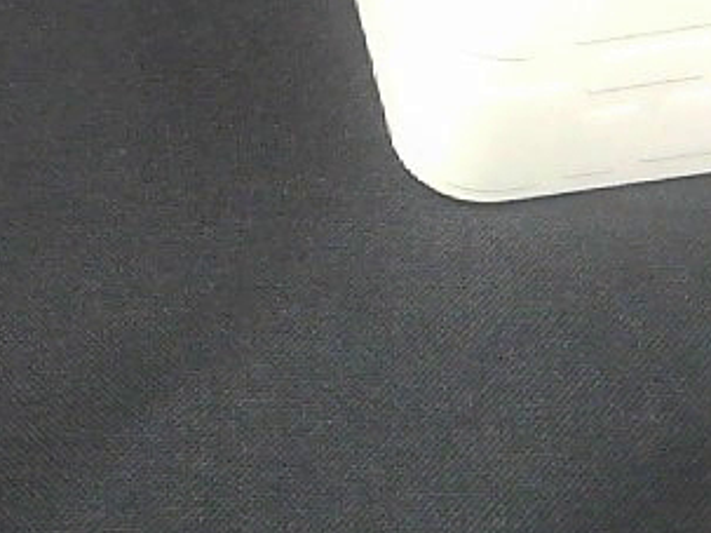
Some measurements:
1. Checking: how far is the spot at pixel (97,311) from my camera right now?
About 38.4cm.
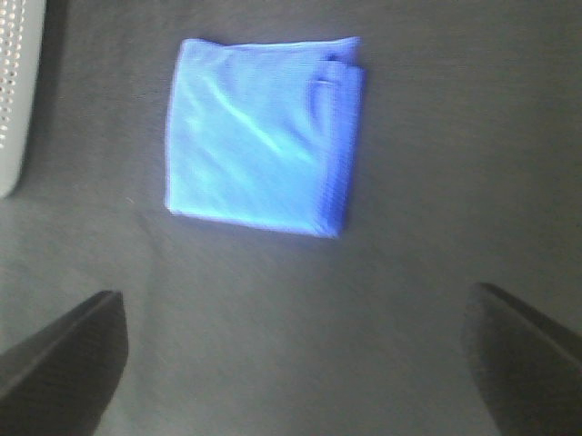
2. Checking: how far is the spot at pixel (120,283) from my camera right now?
About 45.4cm.
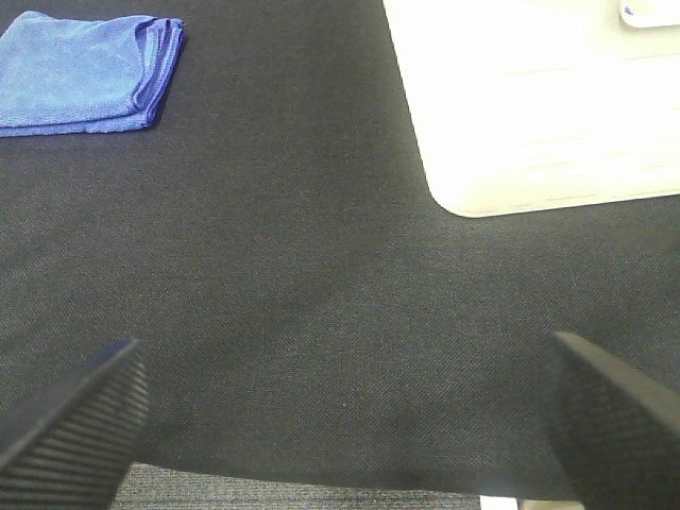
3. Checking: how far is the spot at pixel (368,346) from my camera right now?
About 35.2cm.
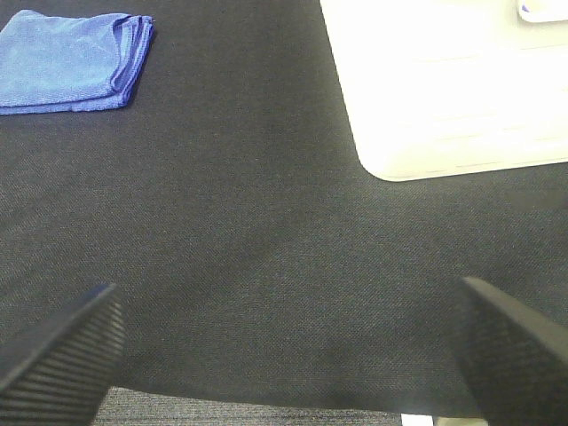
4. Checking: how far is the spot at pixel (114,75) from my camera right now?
About 47.8cm.
